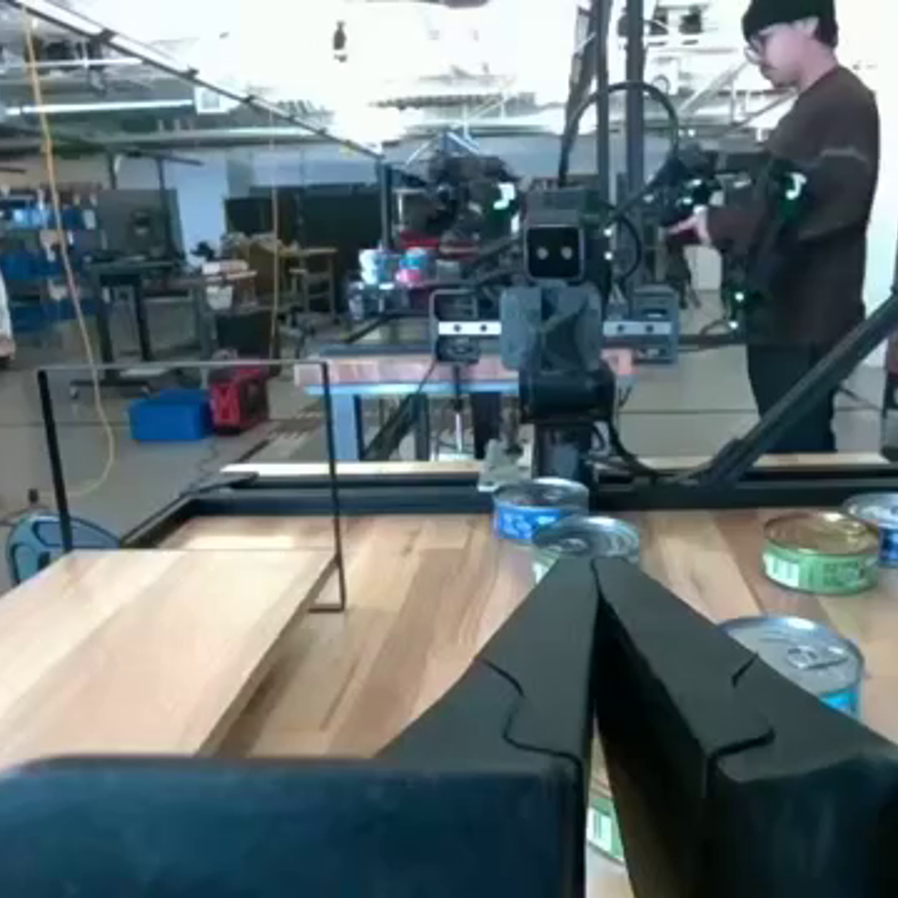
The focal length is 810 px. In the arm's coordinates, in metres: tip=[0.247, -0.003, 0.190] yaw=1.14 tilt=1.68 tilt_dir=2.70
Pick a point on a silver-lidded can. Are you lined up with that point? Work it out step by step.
Silver-lidded can: at (799, 647)
Going straight down, the gripper lands: below the image
Error right in the image ~ 0.134 m
Error up in the image ~ 0.306 m
Image right, in the arm's axes = (cos(yaw), sin(yaw)) = (cos(1.14), sin(1.14)) = (0.418, 0.909)
Image up, in the arm's axes = (-sin(yaw), cos(yaw)) = (-0.909, 0.418)
Move = error right * image right + error up * image up = 0.134 * (0.418, 0.909) + 0.306 * (-0.909, 0.418) = (-0.222, 0.250) m
Target = tip + move = (0.247, -0.003) + (-0.222, 0.250) = (0.025, 0.247) m
Length of the move = sqrt((-0.222)**2 + 0.250**2) = 0.334 m
Lined up (within 0.02 m)? 0.334 >= 0.02, so no
